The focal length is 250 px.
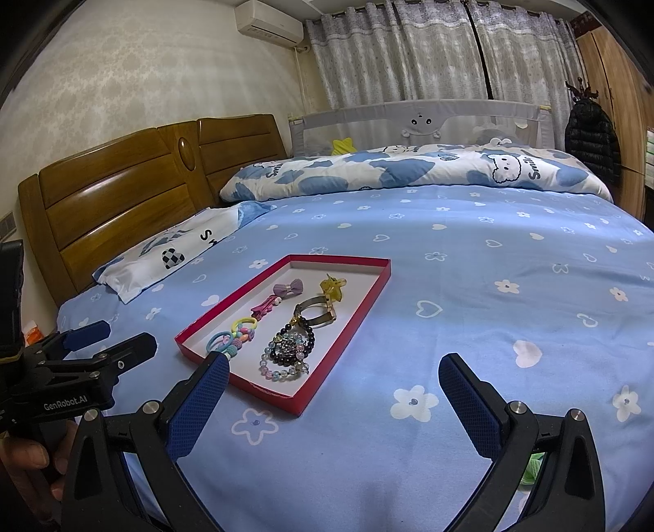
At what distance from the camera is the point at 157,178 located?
85.6cm

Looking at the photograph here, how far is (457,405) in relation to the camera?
3.11 inches

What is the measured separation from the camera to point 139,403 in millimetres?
214

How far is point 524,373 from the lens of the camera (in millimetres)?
181

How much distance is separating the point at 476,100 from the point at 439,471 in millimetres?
1740

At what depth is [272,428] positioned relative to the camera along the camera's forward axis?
0.190 m

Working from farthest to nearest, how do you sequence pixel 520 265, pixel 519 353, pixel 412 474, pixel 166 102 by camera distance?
pixel 166 102 > pixel 520 265 > pixel 519 353 > pixel 412 474

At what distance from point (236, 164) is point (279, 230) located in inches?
33.41

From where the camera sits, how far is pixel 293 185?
107.7 cm

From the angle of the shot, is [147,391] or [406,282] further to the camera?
[406,282]

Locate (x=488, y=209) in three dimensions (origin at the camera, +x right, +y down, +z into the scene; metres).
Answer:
(0.443, -0.200, 0.594)

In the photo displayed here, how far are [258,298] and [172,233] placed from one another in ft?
2.283

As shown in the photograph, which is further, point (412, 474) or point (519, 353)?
point (519, 353)

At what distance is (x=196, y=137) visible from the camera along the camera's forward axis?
3.331ft

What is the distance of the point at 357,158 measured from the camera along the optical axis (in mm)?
1069

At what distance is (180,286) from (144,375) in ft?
0.960

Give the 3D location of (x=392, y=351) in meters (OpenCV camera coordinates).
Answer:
(0.064, 0.076, 0.256)

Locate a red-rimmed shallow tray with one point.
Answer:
(348, 311)
